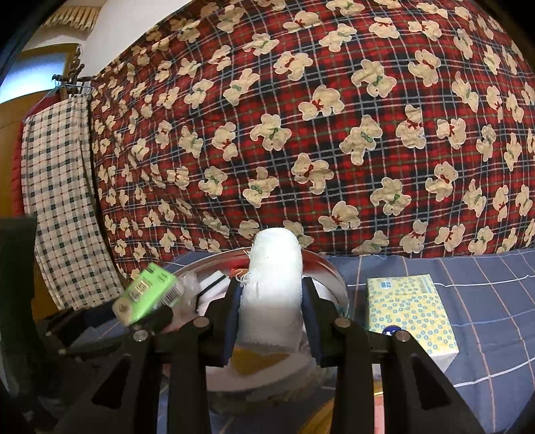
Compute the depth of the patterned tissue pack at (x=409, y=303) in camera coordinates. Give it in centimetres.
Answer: Somewhere near 17.0 cm.
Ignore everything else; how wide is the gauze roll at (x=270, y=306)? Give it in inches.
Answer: 1.3 in, roughly.
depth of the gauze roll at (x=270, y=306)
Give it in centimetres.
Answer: About 10.1 cm.
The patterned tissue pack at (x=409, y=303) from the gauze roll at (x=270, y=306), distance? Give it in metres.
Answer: They're about 0.167 m apart.
